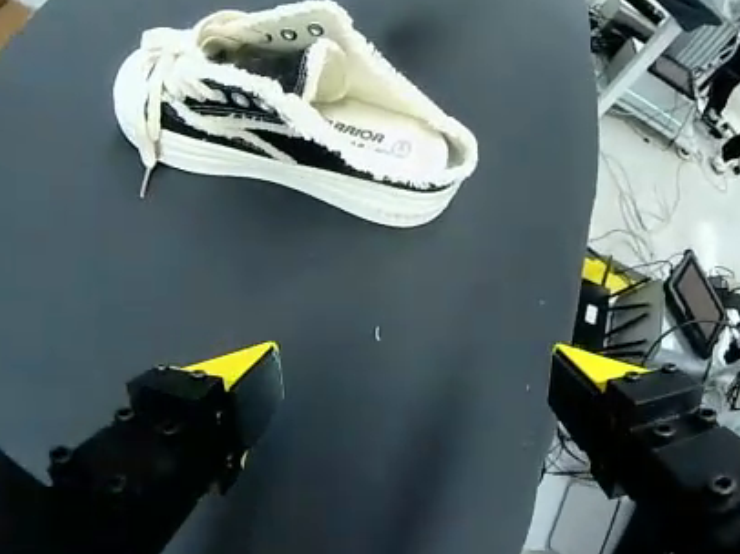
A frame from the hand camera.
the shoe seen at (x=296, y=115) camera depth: 16.5 centimetres
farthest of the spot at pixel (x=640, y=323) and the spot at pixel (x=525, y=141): The spot at pixel (x=640, y=323)
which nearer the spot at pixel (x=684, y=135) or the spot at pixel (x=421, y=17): The spot at pixel (x=421, y=17)
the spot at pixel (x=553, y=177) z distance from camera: 28.5 centimetres
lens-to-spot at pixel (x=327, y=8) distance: 17.2 centimetres
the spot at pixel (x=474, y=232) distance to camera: 26.1 centimetres
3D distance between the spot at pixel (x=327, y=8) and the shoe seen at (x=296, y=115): 7.2 centimetres
